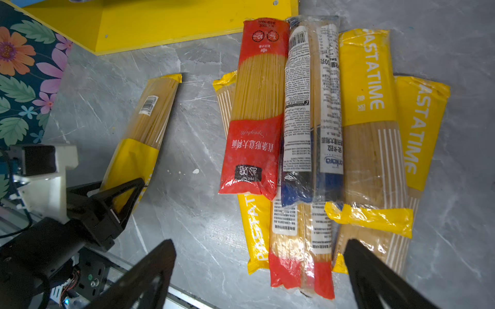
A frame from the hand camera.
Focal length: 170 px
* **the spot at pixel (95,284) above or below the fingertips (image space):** below
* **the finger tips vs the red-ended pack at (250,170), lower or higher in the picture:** lower
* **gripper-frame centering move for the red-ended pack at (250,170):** left by 0.9 cm / down by 4.1 cm
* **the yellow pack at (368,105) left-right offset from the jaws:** right by 14.6 cm
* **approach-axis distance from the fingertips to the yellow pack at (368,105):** 16.4 cm
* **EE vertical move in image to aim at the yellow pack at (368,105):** up
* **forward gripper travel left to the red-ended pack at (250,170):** 13.5 cm
